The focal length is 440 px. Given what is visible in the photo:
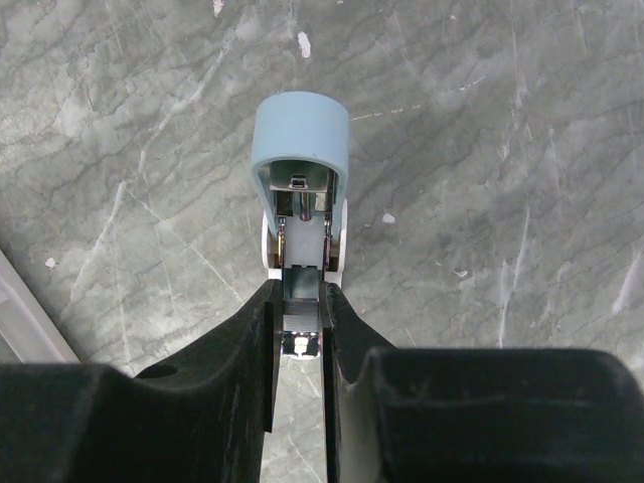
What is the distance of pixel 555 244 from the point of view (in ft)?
0.54

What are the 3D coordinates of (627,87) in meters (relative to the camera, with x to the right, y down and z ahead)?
(0.105, -0.053, 0.149)

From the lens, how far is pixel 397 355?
35 mm

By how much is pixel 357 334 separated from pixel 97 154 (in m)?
0.12

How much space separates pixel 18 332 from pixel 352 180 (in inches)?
5.52

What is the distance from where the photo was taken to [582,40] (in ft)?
0.48

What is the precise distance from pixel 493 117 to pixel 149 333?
15.7 cm

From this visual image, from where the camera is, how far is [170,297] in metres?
0.17

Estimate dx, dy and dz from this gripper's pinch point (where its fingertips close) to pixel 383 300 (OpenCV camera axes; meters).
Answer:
(0.031, 0.005, 0.024)

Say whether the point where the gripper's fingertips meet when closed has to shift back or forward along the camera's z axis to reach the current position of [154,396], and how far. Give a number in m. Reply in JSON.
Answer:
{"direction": "back", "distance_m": 0.107}

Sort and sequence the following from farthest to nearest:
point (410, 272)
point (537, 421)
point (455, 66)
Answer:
point (410, 272) → point (455, 66) → point (537, 421)

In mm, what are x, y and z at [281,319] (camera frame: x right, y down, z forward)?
(-13, 26, 144)

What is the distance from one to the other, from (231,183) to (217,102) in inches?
1.15

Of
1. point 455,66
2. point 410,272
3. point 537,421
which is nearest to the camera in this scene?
point 537,421

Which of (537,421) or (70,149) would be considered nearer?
(537,421)

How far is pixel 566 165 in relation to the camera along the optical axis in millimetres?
157

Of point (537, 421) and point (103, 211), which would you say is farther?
point (103, 211)

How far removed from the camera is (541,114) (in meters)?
0.15

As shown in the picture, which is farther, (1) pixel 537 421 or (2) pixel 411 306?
(2) pixel 411 306

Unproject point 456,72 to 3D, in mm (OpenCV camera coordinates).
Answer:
(46, -58, 149)

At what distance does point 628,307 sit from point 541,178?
0.07 metres

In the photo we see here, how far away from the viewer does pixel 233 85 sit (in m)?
0.15

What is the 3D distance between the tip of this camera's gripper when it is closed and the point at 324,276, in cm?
1.0

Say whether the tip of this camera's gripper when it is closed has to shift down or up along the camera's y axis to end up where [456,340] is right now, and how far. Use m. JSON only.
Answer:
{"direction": "down", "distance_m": 0.022}

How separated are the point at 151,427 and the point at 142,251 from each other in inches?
5.49

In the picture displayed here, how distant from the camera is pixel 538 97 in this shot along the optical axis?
15.1 cm

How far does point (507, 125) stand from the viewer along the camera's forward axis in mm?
153
